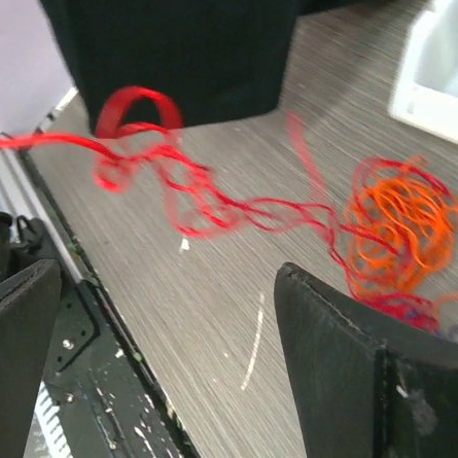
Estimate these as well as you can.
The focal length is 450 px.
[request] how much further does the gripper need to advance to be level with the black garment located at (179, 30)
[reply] 7.6 in
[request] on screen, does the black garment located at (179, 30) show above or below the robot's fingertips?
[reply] above
